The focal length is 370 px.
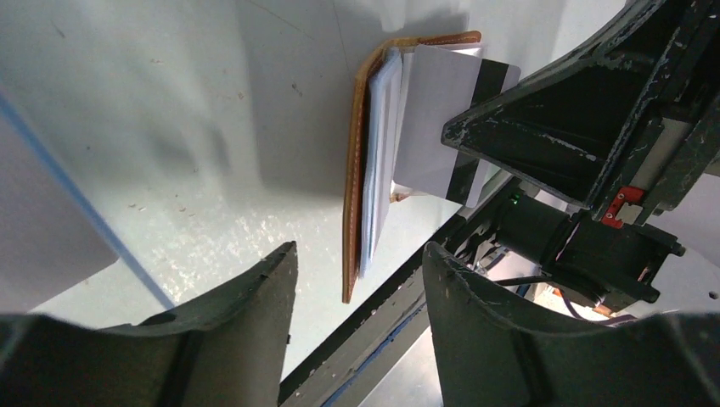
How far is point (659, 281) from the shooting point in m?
0.30

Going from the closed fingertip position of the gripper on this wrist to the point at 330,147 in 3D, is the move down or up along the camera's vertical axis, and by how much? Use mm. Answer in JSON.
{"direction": "up", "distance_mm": 48}

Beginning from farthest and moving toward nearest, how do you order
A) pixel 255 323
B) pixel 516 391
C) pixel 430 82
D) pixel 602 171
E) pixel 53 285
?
pixel 430 82 > pixel 602 171 > pixel 53 285 > pixel 255 323 > pixel 516 391

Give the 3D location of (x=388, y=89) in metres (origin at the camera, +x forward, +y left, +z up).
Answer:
(0.180, -0.013, 0.057)

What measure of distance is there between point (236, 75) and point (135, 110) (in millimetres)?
37

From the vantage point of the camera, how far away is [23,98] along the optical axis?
3.84 inches

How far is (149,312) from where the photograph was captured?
0.504ft

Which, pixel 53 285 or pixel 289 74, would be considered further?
pixel 289 74

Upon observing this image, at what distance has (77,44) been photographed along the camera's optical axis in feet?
0.33

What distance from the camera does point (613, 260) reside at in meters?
0.32

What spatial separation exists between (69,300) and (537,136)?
0.664 ft

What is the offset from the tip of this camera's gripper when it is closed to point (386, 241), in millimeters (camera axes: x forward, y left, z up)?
(122, -19, -8)

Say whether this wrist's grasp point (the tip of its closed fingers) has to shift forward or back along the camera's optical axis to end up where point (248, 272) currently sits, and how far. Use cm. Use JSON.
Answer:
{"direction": "back", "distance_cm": 4.1}

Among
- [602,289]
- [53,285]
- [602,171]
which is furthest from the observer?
[602,289]

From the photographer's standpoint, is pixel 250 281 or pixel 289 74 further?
pixel 289 74

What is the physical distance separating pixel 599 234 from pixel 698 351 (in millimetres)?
350

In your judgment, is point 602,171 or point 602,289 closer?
point 602,171

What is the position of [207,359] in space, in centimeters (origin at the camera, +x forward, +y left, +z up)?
(6.4, 2.7, -2.7)

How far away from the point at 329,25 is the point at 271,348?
0.424 feet

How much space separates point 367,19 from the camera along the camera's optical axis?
168 millimetres

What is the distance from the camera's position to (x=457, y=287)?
0.10 metres

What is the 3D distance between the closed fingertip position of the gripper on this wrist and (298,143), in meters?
0.06

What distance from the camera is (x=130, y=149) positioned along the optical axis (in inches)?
4.78

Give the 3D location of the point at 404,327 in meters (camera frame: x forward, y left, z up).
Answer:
(0.361, -0.041, -0.122)

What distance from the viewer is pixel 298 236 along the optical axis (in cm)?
20.0

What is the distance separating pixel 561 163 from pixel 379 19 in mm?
110

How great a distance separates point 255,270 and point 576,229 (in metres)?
0.33
